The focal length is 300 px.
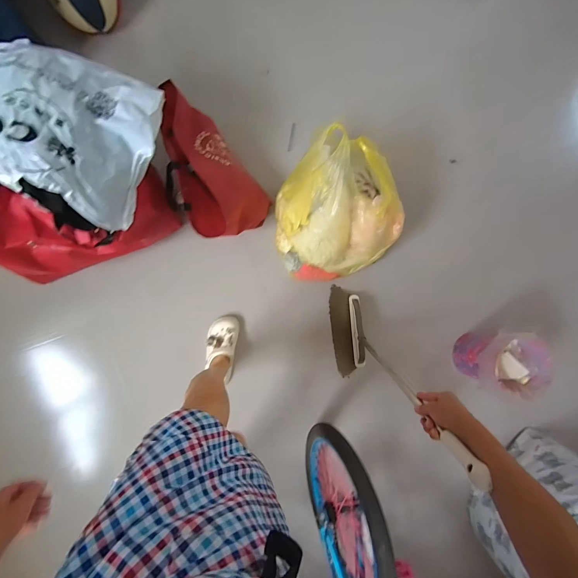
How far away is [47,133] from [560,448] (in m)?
1.947

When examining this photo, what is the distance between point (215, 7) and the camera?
108.3 centimetres

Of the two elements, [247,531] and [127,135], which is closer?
[247,531]

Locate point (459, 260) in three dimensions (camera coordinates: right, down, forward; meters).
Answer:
(0.733, -0.123, 1.271)

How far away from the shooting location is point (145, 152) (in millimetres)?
739

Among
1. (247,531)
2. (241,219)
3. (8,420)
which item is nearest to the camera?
(247,531)

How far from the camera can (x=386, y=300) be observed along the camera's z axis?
1.206 m

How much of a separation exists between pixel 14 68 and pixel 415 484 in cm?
197.9

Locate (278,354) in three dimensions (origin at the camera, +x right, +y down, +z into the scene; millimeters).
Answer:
(-45, 279, 1290)

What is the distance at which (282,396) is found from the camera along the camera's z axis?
4.134ft

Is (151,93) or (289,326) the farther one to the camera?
(289,326)

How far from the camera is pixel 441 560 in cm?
131.1

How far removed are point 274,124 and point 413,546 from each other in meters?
2.029

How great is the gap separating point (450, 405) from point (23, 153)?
0.896m

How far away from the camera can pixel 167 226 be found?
3.543 feet

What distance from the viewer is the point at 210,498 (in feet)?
1.498

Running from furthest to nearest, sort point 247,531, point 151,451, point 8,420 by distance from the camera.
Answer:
1. point 8,420
2. point 151,451
3. point 247,531

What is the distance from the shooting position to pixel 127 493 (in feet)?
1.438

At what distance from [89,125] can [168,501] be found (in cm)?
74.8

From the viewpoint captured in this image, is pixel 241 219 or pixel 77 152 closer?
pixel 77 152

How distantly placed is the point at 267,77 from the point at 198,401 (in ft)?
4.045

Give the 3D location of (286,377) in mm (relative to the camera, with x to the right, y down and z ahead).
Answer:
(-11, 376, 1279)

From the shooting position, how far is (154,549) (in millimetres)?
356
